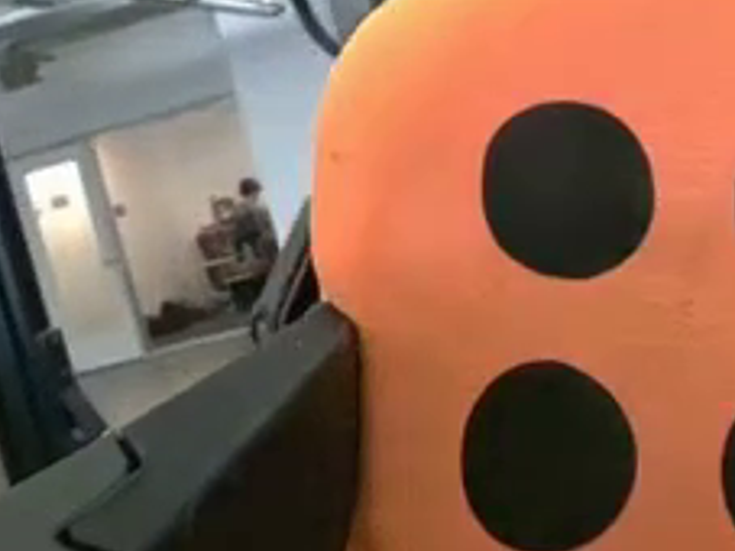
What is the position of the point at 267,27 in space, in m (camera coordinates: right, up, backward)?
(-0.491, 1.253, -5.353)

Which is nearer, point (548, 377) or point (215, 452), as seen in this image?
point (215, 452)

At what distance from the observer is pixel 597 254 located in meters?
0.096

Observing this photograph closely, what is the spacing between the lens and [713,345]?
9.4 cm

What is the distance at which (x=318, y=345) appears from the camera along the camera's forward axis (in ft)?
0.314

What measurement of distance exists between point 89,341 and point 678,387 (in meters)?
5.504

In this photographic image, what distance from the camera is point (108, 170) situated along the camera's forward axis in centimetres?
544.7

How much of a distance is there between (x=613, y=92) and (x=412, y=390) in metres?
0.034

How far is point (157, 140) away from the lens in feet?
17.777

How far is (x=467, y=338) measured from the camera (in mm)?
99

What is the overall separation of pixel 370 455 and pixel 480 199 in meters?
0.026

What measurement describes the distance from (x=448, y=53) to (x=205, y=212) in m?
5.377

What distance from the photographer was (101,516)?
6.8 cm

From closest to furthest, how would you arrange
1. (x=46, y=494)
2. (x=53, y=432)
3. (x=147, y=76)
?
(x=46, y=494) → (x=53, y=432) → (x=147, y=76)

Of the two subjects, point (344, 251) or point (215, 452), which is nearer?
point (215, 452)

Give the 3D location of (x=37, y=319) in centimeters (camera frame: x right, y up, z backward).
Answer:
(-18.3, -2.2, -64.5)

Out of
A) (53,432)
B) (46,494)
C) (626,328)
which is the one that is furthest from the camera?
(53,432)

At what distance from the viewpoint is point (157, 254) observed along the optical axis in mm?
5447

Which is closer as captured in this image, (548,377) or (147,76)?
(548,377)

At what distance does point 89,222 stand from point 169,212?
0.371m

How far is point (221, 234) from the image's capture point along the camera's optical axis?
5408 mm

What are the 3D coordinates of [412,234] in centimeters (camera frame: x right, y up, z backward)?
(0.5, 0.4, -10.0)

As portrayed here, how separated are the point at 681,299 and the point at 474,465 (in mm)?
25
